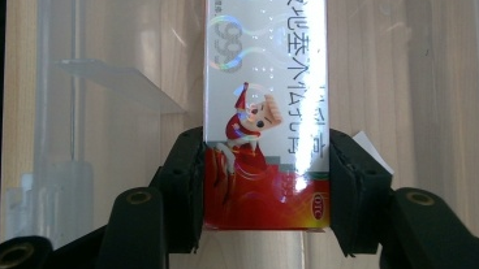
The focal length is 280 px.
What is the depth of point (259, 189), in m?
0.09
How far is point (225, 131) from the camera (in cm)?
9.3
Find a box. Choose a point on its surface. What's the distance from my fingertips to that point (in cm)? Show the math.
Where the fingertips would meet: at (258, 152), depth ≈ 11.2 cm
Box: at (266, 94), depth ≈ 9.3 cm
Forward = object depth - fingertip depth = 9.3 - 11.2 = -1.9 cm
Right of the fingertips ≈ 0.1 cm
Down from the fingertips ≈ -2.1 cm
Total distance = √(forward² + right² + down²) = √((-1.9)² + 0.1² + (-2.1)²) = 2.8 cm
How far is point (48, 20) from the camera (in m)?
0.18
